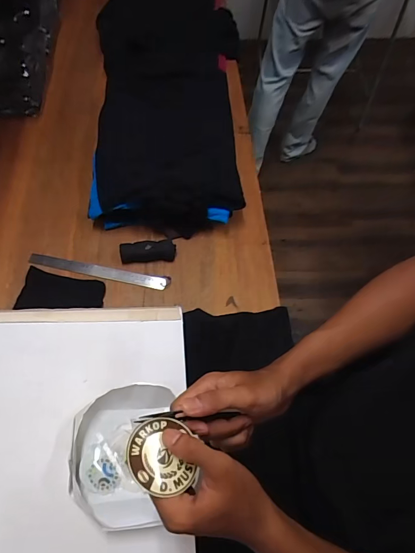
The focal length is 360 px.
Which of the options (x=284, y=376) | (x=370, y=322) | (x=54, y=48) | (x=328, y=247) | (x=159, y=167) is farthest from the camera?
(x=328, y=247)

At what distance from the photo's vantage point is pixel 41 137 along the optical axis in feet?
3.391

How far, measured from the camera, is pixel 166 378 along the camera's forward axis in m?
0.552

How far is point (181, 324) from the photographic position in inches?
23.78

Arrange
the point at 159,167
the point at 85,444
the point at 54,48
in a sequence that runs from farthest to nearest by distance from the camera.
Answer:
the point at 54,48 → the point at 159,167 → the point at 85,444

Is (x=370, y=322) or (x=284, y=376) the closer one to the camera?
(x=284, y=376)

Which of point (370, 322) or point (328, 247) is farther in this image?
point (328, 247)

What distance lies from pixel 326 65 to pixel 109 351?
1722mm

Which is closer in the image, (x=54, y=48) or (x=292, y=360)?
(x=292, y=360)

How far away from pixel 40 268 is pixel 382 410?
728 mm

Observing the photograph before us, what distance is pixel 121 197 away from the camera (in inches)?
32.69

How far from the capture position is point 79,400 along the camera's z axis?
0.525m

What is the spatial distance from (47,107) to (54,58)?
0.166 m

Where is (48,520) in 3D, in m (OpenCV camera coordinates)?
(-0.217, 0.333, 0.443)

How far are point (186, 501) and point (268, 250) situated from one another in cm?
67.9

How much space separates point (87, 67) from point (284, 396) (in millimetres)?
1172

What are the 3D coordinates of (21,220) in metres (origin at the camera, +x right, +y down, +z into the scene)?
(-0.469, -0.137, 0.896)

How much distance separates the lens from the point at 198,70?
109.5cm

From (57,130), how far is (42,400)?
0.832 metres

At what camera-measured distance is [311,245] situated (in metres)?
1.951

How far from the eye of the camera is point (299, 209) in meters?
2.053

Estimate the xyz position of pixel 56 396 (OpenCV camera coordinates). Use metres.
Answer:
(-0.233, 0.185, 0.522)

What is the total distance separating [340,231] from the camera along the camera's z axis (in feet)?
6.585
